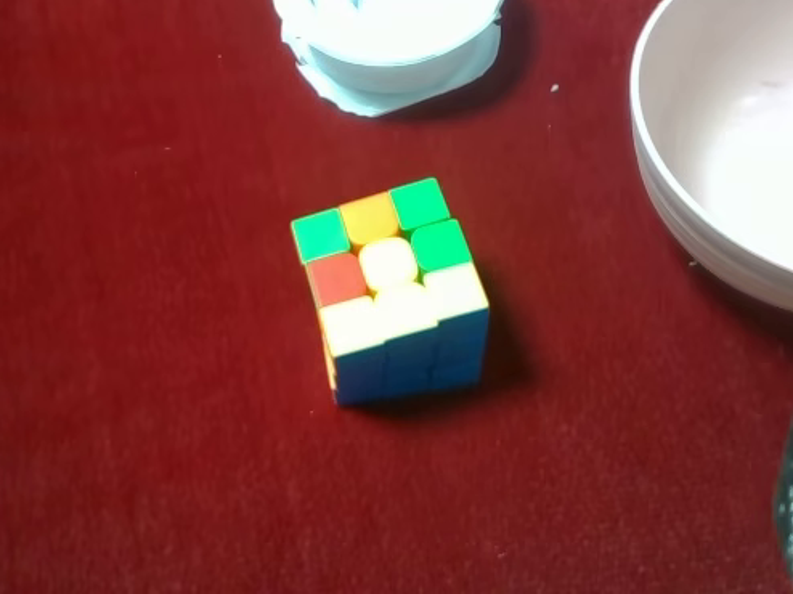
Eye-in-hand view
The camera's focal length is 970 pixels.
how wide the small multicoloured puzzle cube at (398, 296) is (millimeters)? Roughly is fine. 54
